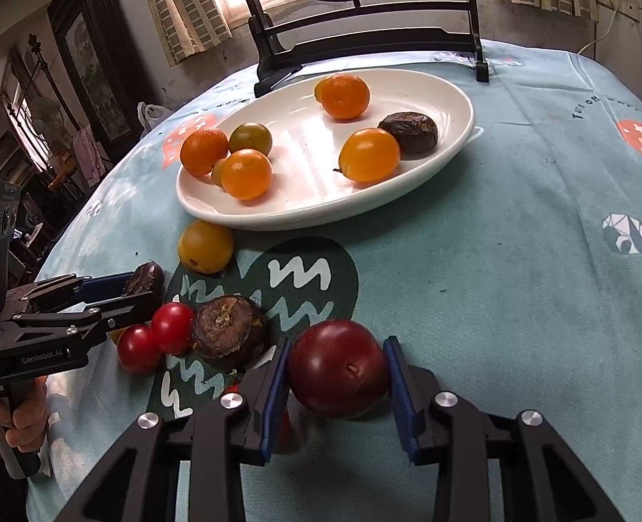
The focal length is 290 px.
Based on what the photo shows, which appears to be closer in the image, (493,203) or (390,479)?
(390,479)

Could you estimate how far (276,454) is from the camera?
0.356 feet

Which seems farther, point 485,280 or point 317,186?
point 317,186

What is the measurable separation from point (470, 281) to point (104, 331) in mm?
203

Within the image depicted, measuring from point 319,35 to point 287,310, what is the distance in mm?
1126

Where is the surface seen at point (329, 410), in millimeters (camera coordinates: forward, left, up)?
(97, -2, -55)

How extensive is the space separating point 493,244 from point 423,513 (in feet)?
0.45

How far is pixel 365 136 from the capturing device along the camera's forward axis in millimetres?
166

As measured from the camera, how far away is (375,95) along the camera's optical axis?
10.87 inches

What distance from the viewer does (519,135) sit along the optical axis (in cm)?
18.9

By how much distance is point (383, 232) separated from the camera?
169 mm

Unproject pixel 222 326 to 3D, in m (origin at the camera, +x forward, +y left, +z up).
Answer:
(0.137, 0.049, -0.032)

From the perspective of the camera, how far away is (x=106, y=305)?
0.464 feet

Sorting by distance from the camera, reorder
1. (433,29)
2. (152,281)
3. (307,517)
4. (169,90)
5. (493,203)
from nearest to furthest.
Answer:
(307,517)
(493,203)
(152,281)
(433,29)
(169,90)

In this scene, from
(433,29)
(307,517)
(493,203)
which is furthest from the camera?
(433,29)

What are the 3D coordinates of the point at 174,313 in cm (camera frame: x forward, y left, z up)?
(15.0, 8.4, -2.9)

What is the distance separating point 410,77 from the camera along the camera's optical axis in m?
0.25

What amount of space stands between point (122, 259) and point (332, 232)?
216mm

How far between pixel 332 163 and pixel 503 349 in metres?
0.17

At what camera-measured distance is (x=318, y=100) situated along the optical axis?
0.28 metres

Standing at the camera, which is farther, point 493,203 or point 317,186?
point 317,186

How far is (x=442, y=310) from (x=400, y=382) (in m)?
0.05

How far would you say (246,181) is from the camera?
0.626 feet
